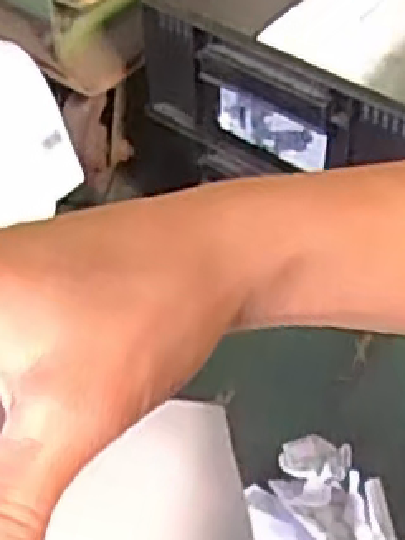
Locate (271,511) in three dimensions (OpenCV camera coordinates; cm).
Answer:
(4.8, 16.5, 68.6)

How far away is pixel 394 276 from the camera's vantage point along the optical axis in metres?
0.256

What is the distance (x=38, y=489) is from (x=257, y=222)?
3.32 inches

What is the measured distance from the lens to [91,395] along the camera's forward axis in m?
0.219

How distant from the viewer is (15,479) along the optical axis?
21.8 cm

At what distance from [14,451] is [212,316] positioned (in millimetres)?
56

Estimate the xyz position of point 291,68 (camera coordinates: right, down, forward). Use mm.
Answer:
(60, -136, 653)

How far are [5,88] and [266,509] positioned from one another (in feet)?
1.249

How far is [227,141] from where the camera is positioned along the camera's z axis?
2.462 feet

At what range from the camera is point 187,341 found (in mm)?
233

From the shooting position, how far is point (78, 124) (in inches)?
32.48

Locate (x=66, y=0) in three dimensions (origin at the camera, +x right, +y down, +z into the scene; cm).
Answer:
(-10.1, -20.1, 71.8)

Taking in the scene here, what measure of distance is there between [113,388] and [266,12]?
0.767 metres

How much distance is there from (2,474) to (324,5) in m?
0.749

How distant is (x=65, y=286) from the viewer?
22.7cm

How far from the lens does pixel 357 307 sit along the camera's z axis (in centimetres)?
26.0

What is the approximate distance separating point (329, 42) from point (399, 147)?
280mm

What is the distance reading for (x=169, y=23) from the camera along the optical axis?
71.5 centimetres
